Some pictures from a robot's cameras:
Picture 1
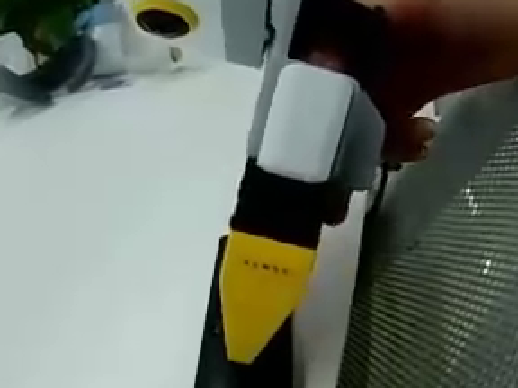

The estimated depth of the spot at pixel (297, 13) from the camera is 9.9 centimeters.
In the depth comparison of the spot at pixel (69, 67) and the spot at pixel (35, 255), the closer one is the spot at pixel (35, 255).
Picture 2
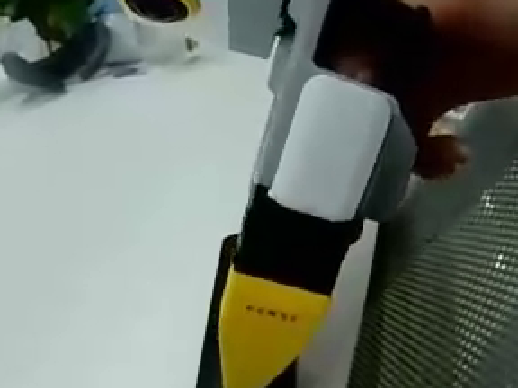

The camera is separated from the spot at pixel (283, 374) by 12.7 centimeters.
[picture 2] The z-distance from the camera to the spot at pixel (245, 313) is 8.9 centimeters.
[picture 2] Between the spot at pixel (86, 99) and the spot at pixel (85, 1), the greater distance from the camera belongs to the spot at pixel (85, 1).
